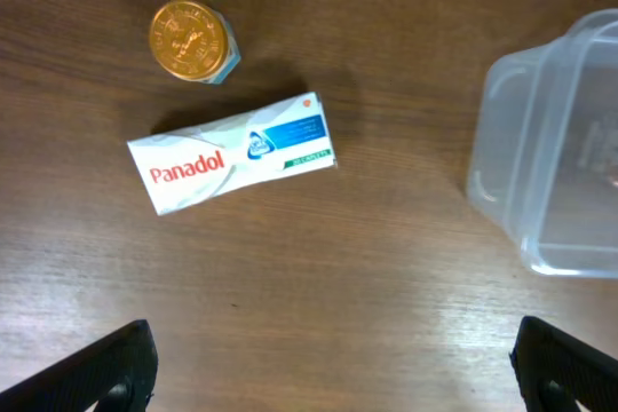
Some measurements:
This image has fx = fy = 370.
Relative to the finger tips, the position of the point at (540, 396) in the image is lower.
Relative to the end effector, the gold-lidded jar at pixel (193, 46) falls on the left.
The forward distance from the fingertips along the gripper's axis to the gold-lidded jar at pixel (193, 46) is 13.8 centimeters.
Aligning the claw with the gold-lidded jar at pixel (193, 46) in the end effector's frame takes 7.5 centimeters left and 6.3 centimeters up.
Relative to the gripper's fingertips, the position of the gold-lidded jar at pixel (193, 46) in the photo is higher.
